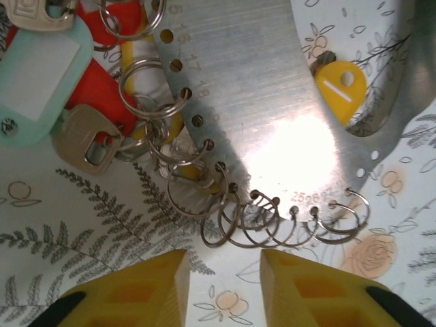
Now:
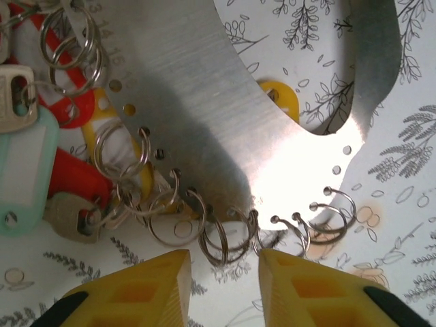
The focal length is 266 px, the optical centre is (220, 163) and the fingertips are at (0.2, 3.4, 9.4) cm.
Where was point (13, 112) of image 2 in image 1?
[45, 10]
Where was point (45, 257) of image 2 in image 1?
[57, 173]
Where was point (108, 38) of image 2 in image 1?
out of view
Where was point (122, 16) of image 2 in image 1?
out of view
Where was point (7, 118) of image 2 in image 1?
[36, 15]
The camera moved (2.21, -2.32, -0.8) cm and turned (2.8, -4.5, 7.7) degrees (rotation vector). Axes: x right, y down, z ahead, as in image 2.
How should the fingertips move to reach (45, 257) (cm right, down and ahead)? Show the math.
Same point in image 1: (57, 173)
Lens distortion: small
With the camera's turn undone = (57, 173) rotated by (-2.8, 4.5, -7.7) degrees = (87, 205)
Disparity in y = 205 - 257 = -52 px
Pixels from centre = 205 - 163 = 42 px
Depth = (focal length * move down - pixels from centre * move ahead) / disparity = (266 * (-2.32) - 42 * (-0.8)) / (-52) = (-617.12 - (-33.6)) / (-52) = -583.52 / (-52) = 11.2 cm
Right of the camera = (x - centre x) * depth / focal length = (45 - 220) * 11.2 / 266 = -7.4 cm
Down from the camera = (y - centre y) * depth / focal length = (257 - 163) * 11.2 / 266 = 4.0 cm
From the fingertips = (right, down, depth) - fingertips = (-7.4, 4.0, 11.2) - (0.2, 3.4, 9.4) = (-7.6, 0.6, 1.8) cm
Would the fingertips close on that exact spot? no
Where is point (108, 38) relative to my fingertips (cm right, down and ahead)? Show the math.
Same point in image 1: out of view, so can't triangulate
Estimated depth: about 9.4 cm
Right of the camera = (x - centre x) * depth / focal length = (108 - 220) * 9.4 / 266 = -4.0 cm
Down from the camera = (y - centre y) * depth / focal length = (38 - 163) * 9.4 / 266 = -4.4 cm
From the fingertips = (right, down, depth) - fingertips = (-4.0, -4.4, 9.4) - (0.2, 3.4, 9.4) = (-4.2, -7.8, 0.0) cm
Would the fingertips close on that exact spot? no
